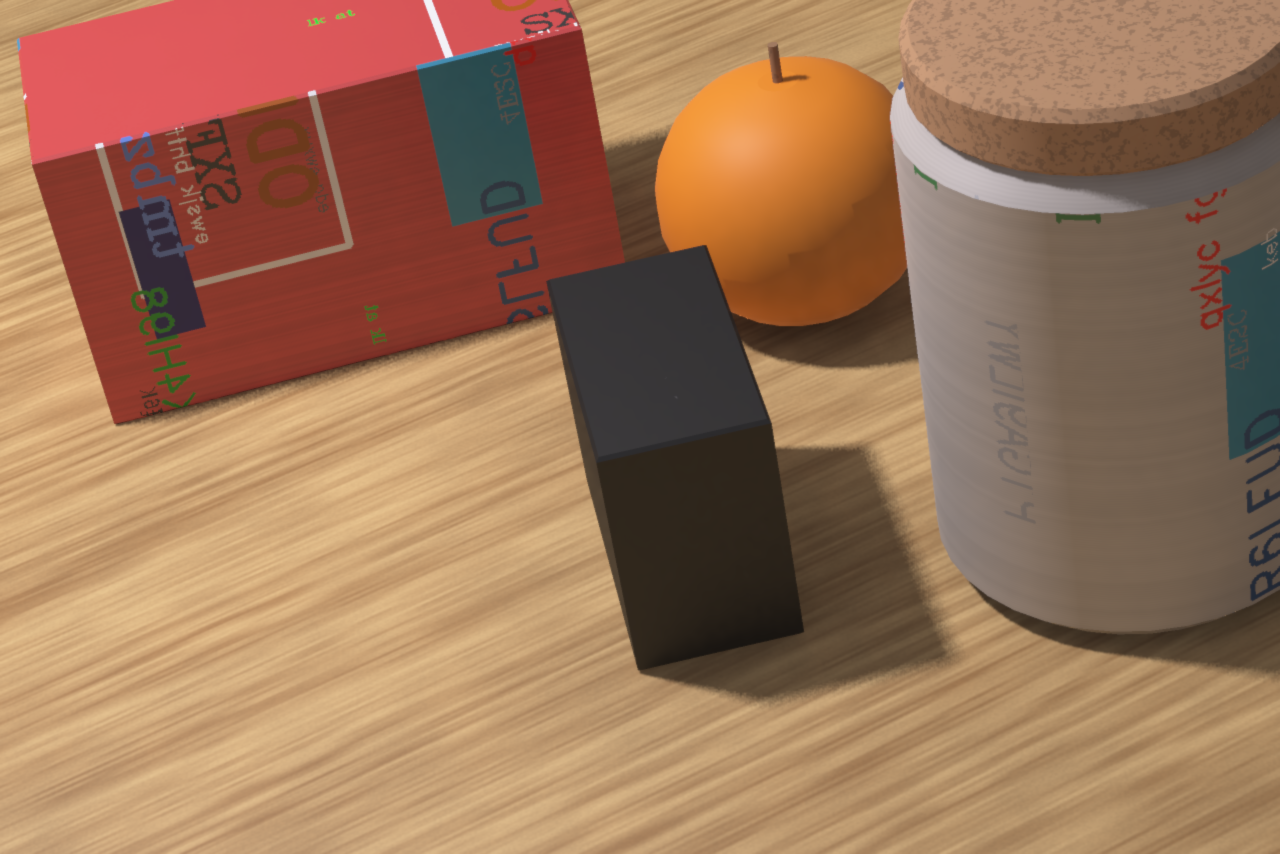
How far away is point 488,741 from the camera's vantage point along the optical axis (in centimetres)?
64.2

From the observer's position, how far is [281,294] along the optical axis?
29.52 inches

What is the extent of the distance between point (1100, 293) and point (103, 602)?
25.8 centimetres

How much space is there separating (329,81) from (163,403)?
9.8 centimetres

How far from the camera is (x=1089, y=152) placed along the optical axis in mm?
564

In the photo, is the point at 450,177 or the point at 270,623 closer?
the point at 270,623

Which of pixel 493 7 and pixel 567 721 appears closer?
pixel 567 721

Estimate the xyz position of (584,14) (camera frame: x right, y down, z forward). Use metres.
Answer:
(-0.017, -0.125, 0.901)

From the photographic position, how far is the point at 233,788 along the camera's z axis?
2.106ft

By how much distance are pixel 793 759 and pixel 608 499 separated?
6.7cm

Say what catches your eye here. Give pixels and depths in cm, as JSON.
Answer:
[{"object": "box", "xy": [677, 457], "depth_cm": 62.1}]

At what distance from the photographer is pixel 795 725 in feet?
2.070

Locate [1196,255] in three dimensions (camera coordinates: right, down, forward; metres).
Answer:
(0.108, -0.033, 0.575)

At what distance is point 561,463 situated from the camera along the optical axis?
2.358 ft

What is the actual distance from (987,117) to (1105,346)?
5.3 cm

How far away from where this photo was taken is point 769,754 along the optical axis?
2.051 feet

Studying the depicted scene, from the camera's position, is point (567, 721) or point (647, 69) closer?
point (567, 721)

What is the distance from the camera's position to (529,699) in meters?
0.651
